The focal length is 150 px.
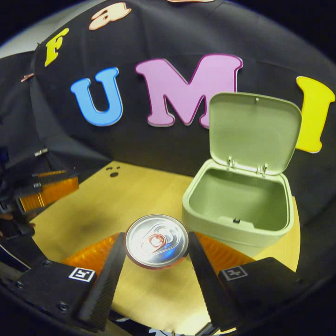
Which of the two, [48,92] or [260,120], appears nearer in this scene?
[260,120]

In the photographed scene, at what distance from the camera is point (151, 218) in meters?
0.129

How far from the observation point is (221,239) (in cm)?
20.8

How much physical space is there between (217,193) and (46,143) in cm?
95.5

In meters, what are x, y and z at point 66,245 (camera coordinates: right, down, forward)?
(-0.374, 0.332, 0.391)

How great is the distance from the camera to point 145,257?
10.2 cm

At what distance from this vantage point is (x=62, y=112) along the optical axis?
0.600 metres

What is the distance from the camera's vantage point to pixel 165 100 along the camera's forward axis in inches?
18.27

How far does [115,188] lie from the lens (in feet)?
2.373

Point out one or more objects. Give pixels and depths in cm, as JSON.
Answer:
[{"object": "pop can", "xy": [156, 241], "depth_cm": 11.4}, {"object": "table", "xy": [100, 205], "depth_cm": 60.6}, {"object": "garbage bin", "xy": [237, 212], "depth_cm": 42.6}]

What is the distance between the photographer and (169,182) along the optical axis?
2.404 feet

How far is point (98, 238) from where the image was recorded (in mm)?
444

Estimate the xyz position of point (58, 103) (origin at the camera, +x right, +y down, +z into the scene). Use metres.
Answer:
(-0.559, -0.396, 0.557)

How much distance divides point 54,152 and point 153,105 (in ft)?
2.409

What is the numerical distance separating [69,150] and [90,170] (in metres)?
0.222

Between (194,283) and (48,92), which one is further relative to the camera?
(48,92)

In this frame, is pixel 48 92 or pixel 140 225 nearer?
pixel 140 225

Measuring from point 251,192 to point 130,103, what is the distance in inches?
21.36
